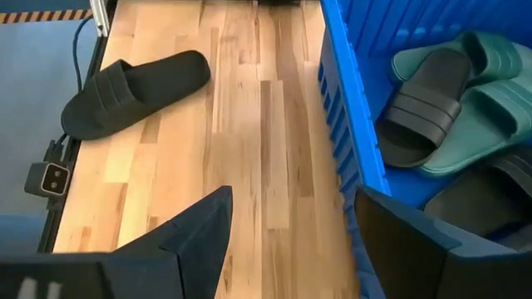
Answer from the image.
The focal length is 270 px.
Question: Work out how long the black slide at pixel (128,91) is. Reply in plain English.
Answer: around 27.4cm

Question: Let's figure out how wide the black slide at pixel (128,91) is. Reply in plain English.
Answer: 10.5cm or so.

Question: what's the real distance the black slide at pixel (128,91) to the bin at pixel (374,27)
Reply in plain English.
Answer: About 43.6cm.

